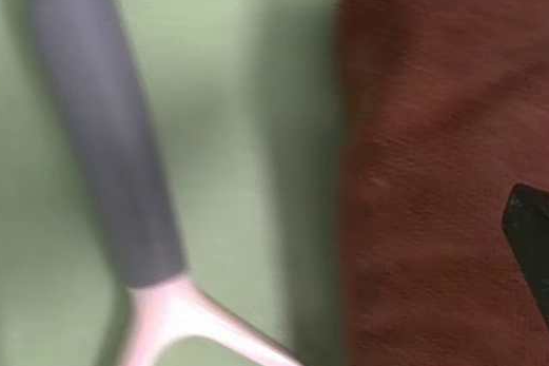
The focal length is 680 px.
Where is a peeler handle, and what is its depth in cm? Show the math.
Pixel: (73, 6)
Edge pixels: (69, 133), (146, 109)
Size in pixels = √((146 - 69)² + (133 - 109)²) = 81 px
True size ≈ 2.1 cm
Depth = focal length × true size / size in pixels = 680 × 2.1 / 81 = 17.6 cm
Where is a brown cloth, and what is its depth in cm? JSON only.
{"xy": [504, 61], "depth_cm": 14.6}
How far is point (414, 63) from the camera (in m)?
0.150
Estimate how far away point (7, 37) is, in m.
0.182
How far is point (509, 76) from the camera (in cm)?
14.6
